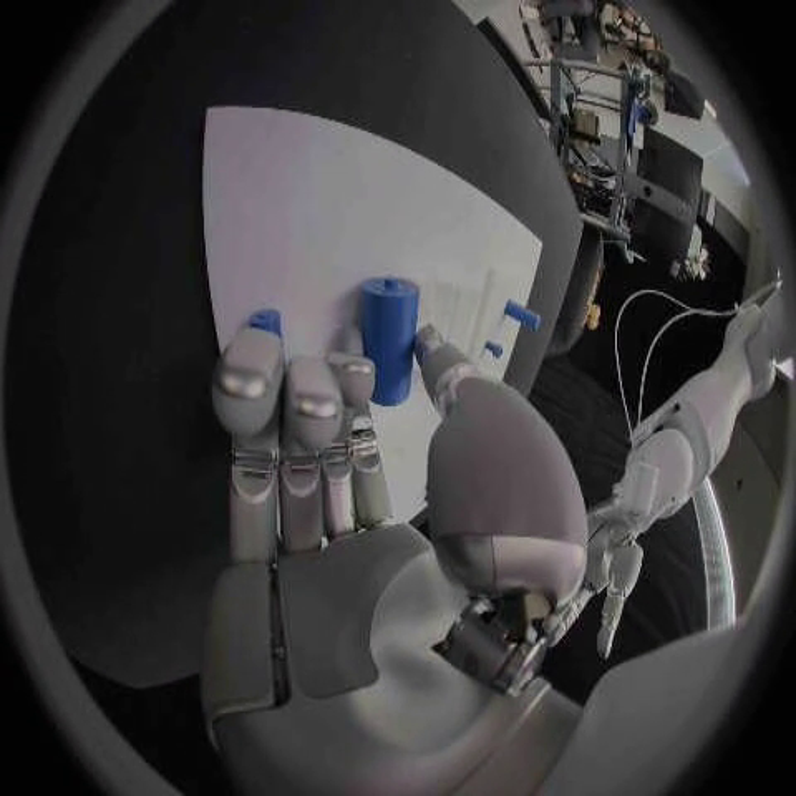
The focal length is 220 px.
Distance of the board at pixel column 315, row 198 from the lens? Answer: Approx. 8.4 centimetres
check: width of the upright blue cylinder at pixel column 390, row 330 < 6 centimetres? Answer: Yep
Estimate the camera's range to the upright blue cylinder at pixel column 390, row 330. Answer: Approx. 11.6 centimetres
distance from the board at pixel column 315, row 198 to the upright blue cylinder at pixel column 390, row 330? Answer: Approx. 6.6 centimetres
